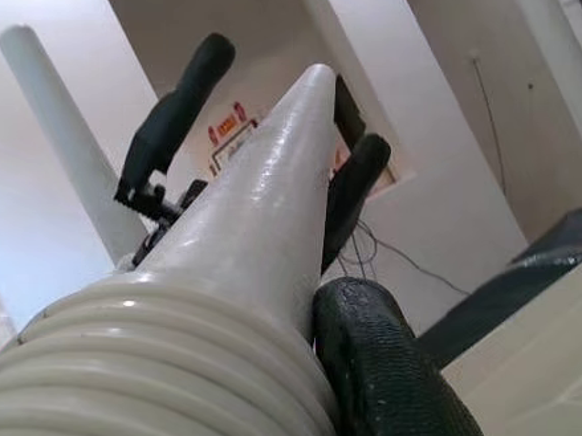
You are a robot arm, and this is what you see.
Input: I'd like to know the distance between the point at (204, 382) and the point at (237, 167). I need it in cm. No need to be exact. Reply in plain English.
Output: I'd say 7 cm.
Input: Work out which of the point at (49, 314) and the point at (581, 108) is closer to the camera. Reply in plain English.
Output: Going with the point at (49, 314).
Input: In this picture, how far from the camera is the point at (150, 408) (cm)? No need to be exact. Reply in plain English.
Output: 6 cm or so.
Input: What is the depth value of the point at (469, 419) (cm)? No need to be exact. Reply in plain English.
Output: The point at (469, 419) sits about 6 cm away.
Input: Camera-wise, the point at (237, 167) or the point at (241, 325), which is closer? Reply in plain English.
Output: the point at (241, 325)
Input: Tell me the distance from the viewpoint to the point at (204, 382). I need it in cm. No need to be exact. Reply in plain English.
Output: It's 7 cm away.
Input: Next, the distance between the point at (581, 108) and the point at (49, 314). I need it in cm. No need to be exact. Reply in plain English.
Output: Best guess: 59 cm.
